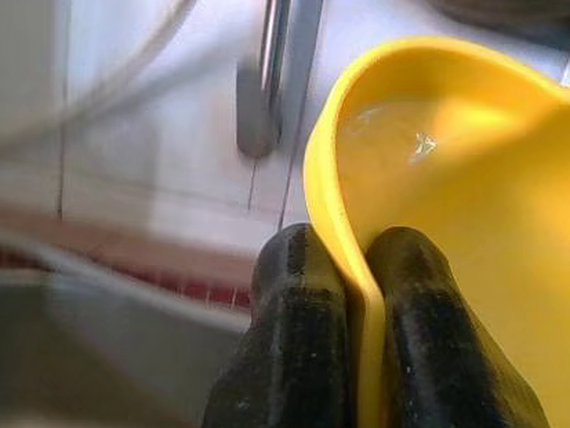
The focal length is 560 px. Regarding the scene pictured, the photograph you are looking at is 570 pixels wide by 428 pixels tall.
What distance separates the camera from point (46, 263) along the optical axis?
403 mm

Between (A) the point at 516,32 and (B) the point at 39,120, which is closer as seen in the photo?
(A) the point at 516,32

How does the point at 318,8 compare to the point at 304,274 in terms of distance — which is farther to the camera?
the point at 318,8

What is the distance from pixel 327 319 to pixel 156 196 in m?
0.418

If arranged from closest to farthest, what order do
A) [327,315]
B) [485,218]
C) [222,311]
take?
1. [327,315]
2. [485,218]
3. [222,311]

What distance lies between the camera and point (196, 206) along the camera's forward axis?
1.543 feet

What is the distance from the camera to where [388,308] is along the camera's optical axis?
0.241 ft

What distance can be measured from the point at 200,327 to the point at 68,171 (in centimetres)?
18.0

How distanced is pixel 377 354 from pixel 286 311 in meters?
0.014

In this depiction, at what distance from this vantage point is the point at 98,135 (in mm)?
456

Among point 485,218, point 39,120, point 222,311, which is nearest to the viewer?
point 485,218

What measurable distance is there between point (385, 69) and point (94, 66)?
15.21 inches

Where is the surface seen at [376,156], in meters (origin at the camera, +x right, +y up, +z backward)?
(0.019, 0.012, -0.117)

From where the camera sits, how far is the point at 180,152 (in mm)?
456

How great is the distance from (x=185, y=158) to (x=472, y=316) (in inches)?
15.97

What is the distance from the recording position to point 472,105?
4.51 inches

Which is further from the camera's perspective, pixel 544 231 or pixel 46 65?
pixel 46 65

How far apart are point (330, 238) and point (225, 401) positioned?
29 mm

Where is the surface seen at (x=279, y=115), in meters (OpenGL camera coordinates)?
(-0.004, 0.073, -0.417)

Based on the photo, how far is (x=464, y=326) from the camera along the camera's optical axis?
66 mm

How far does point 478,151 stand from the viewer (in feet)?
0.402

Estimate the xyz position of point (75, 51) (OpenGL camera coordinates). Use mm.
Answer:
(-162, 125, -437)

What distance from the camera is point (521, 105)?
0.363 feet
